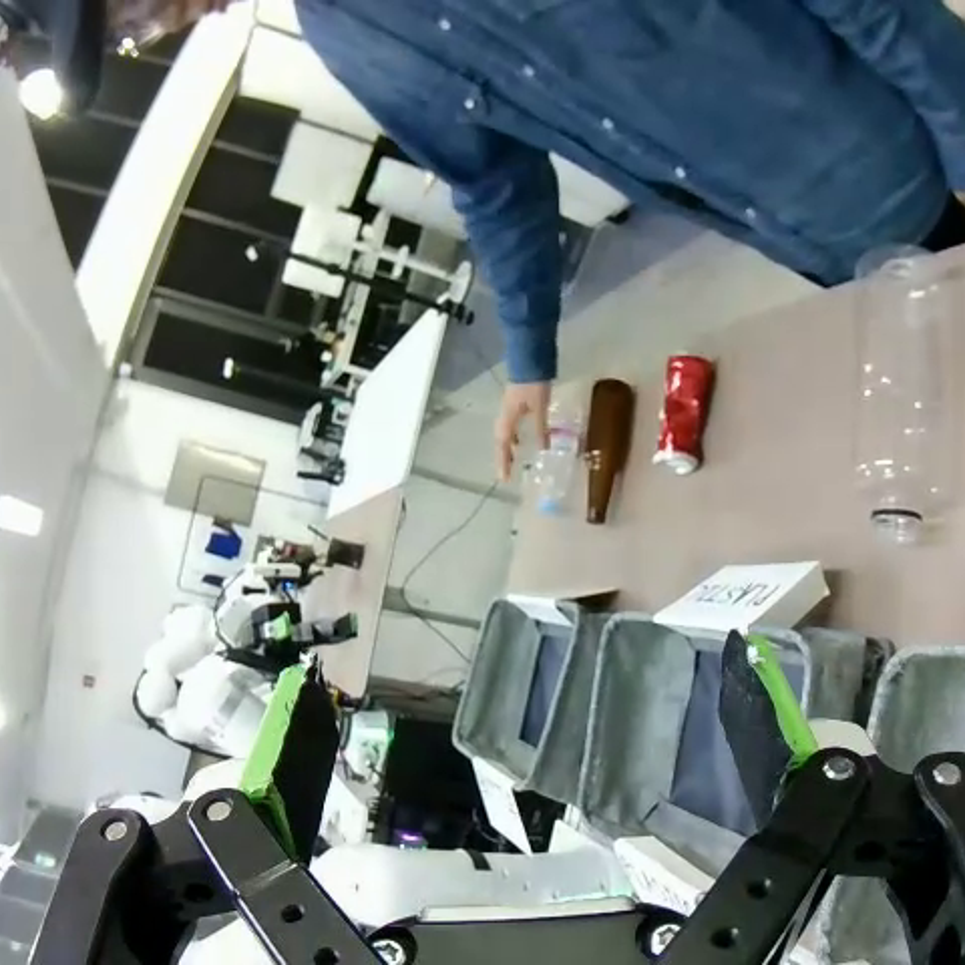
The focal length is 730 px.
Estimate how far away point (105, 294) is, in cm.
473.8
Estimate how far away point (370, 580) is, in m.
2.028
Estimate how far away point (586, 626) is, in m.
0.782
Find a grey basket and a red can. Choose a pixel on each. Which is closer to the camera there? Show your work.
Grey basket: at (929, 696), depth ≈ 41.1 cm
Red can: at (682, 413), depth ≈ 79.4 cm
Comparison: 41.1 < 79.4
Closer: grey basket
